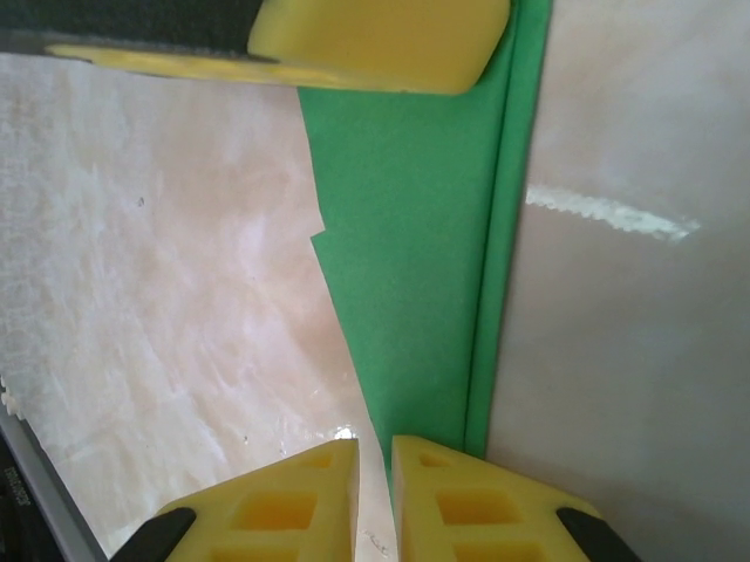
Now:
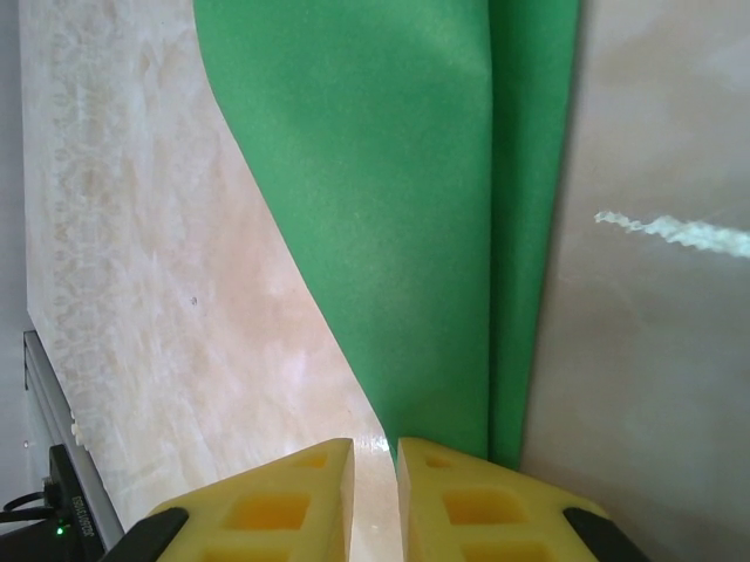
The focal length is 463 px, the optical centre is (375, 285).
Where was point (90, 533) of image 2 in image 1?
[26, 502]
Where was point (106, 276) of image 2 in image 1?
[38, 210]
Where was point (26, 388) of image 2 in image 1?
out of view
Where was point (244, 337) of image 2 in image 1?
[198, 221]
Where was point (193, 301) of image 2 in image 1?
[140, 202]
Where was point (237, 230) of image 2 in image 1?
[188, 106]
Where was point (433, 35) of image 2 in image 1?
out of view
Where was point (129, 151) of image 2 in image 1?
[61, 60]
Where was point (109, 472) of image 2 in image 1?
[47, 428]
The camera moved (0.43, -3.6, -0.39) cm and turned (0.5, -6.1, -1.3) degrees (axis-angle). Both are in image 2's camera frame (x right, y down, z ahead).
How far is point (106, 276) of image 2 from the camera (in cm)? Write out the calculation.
Same point in image 1: (38, 210)
Lens distortion: small
Without the rotation = (38, 210) rotated by (-0.5, 6.1, 1.3) degrees = (110, 212)
Parallax in y = 212 - 276 = -64 px
Pixels from centre = 212 - 285 = -73 px
Depth = (focal length × move down - pixels from centre × move ahead) / parallax = (463 × (-3.6) - (-73) × (-0.39)) / (-64) = (-1666.8 - 28.47) / (-64) = -1695.27 / (-64) = 26.5 cm
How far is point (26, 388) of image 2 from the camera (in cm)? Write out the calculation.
Same point in image 1: out of view, so can't triangulate
Depth ≈ 55.4 cm
